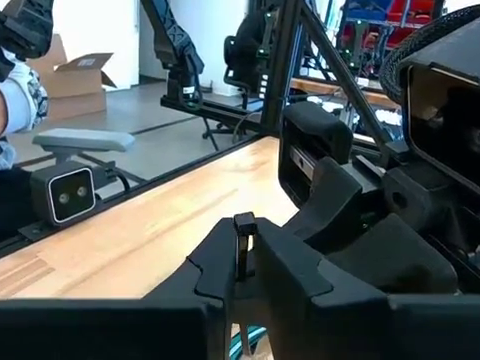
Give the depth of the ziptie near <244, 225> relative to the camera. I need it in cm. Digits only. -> 10.0
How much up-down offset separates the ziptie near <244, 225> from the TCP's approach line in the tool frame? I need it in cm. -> 0.8 up
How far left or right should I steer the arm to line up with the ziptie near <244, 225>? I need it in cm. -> 0.4 to the left
